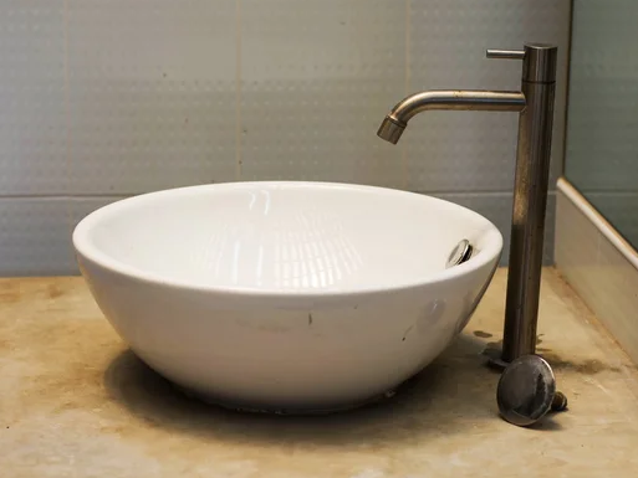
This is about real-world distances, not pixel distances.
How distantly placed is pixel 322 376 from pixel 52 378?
333 mm

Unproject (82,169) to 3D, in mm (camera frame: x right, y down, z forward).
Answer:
(-327, -96, 1594)

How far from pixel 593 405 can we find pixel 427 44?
60cm

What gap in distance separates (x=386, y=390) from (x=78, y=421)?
308 millimetres

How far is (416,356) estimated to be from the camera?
44.3 inches

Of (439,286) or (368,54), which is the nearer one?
(439,286)

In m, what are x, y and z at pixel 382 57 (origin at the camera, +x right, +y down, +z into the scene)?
(0.09, -0.25, 1.58)

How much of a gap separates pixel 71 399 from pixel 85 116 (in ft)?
1.68

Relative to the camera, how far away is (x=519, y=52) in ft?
4.08

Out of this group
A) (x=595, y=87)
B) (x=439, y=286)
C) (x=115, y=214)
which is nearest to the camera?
(x=439, y=286)

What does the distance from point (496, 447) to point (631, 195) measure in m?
0.45

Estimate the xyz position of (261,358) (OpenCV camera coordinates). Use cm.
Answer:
(-5, 11, 106)

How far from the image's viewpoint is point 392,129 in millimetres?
1187

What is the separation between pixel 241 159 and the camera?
1609 millimetres

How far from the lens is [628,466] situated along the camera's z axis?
1059 millimetres

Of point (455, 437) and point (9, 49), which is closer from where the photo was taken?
point (455, 437)

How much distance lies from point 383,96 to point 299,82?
119mm

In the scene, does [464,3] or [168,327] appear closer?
[168,327]

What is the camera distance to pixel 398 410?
118 cm

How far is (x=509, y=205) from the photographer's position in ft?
5.39

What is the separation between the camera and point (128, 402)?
3.89ft

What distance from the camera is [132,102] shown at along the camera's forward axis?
5.17 ft

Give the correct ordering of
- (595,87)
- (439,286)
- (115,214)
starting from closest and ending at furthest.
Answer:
(439,286)
(115,214)
(595,87)
